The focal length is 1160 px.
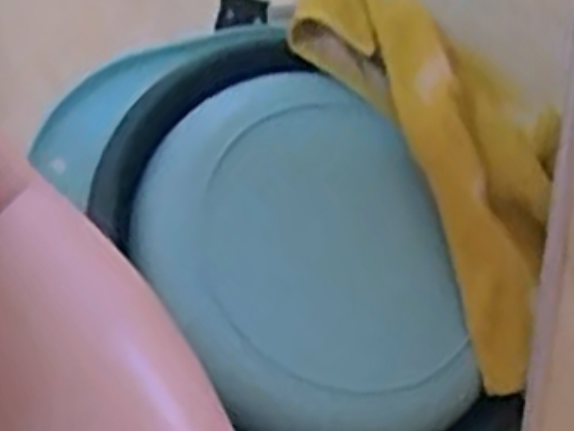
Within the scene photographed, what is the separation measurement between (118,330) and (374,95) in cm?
51.4

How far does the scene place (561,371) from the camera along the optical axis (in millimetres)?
682

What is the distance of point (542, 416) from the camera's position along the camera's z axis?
69.9cm

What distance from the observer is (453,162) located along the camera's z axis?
786mm

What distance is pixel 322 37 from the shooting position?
825 millimetres

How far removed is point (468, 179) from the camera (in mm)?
779

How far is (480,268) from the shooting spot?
2.563 ft

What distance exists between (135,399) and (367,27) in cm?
54.7

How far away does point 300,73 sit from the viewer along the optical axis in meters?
0.836

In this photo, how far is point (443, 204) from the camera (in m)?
0.797

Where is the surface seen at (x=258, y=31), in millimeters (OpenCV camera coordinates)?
(-20, -137, 880)

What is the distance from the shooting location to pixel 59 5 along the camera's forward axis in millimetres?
1065

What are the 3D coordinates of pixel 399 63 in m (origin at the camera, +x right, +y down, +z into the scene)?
(0.078, -0.105, 0.805)

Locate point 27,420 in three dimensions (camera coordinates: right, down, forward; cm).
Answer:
(-6.9, 5.5, 31.4)

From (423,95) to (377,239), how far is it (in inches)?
4.23
